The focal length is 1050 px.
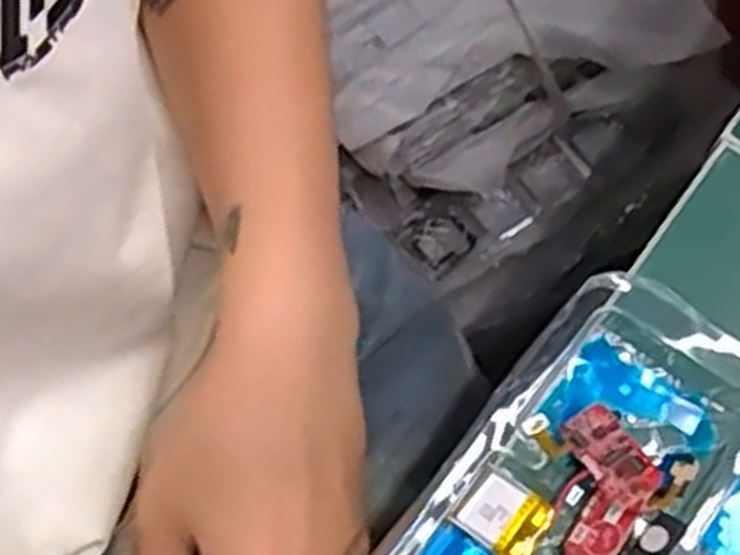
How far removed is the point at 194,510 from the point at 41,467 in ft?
0.160

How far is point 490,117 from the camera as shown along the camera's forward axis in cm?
84.5

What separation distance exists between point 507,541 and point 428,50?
58.1 centimetres

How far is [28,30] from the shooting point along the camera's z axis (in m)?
0.224

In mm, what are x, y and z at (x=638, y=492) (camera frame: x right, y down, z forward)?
(67, 53, 258)

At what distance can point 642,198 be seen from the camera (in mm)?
952

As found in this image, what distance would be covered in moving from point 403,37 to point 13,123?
1.862 feet

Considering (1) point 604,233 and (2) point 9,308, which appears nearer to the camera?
(2) point 9,308

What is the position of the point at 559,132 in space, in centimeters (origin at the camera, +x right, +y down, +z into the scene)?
(15.9, -12.1, 88.6)

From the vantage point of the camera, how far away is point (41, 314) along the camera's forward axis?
280mm

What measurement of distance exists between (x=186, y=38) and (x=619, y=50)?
54.5 cm

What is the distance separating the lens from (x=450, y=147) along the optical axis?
33.16 inches

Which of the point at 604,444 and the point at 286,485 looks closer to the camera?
the point at 604,444

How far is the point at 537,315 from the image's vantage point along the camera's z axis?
3.084 feet

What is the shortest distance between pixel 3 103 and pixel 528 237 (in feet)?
2.248

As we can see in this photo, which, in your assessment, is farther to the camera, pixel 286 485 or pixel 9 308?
pixel 286 485

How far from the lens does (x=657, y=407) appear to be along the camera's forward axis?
0.918 ft

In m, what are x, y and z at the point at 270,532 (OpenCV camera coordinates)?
(-0.030, 0.076, 0.310)

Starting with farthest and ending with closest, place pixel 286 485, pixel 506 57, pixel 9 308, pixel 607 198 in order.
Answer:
pixel 607 198, pixel 506 57, pixel 286 485, pixel 9 308

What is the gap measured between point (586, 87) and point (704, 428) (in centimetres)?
64.8

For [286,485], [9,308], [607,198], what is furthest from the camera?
[607,198]

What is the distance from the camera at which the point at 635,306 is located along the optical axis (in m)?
0.278

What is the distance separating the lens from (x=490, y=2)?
78.1 cm
